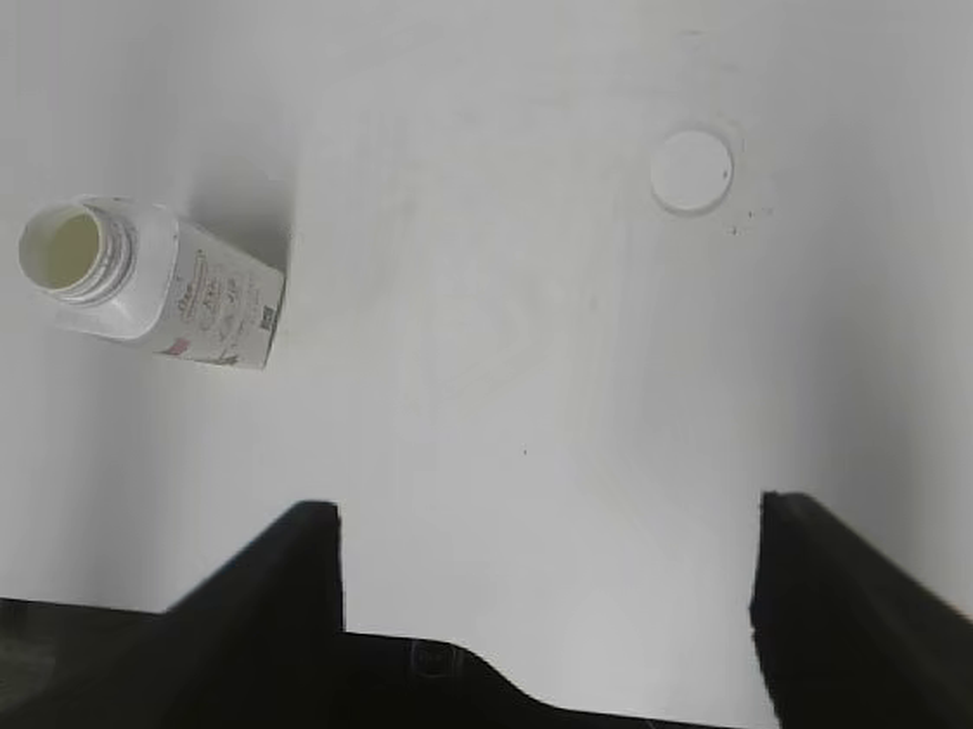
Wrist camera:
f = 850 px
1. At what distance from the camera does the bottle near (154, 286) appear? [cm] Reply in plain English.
The bottle near (154, 286) has a depth from the camera of 34.4 centimetres.
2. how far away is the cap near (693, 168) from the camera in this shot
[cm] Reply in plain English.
Relative to the camera, the cap near (693, 168) sits at a depth of 40.9 centimetres.
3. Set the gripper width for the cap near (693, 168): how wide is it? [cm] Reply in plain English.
For the cap near (693, 168), the width is 3.9 centimetres.
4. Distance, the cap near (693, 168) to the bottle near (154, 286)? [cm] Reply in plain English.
The vector from the cap near (693, 168) to the bottle near (154, 286) has a length of 24.5 centimetres.
